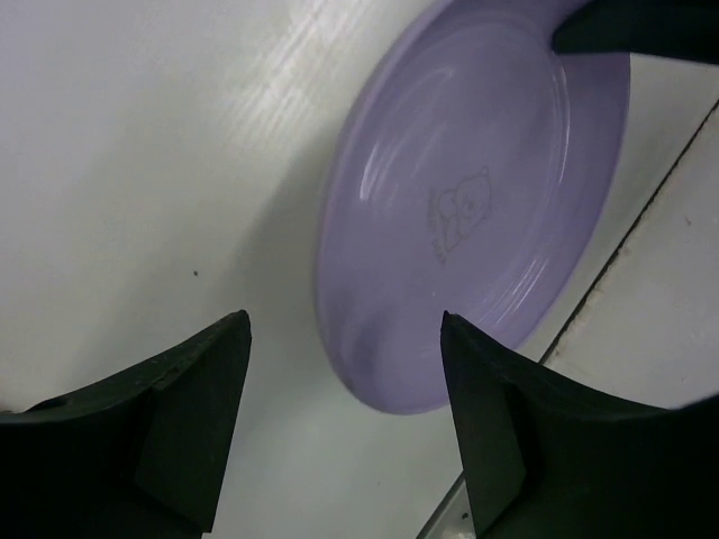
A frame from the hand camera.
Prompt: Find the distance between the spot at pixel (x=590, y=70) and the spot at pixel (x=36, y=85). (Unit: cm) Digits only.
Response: 30.2

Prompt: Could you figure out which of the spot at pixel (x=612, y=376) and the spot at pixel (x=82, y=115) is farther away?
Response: spot at pixel (x=612, y=376)

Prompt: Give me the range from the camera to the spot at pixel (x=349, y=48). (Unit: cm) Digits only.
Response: 28.9

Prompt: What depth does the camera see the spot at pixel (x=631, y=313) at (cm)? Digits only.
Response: 39.2

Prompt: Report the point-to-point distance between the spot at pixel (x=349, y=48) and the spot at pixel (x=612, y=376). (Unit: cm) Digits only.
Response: 36.0

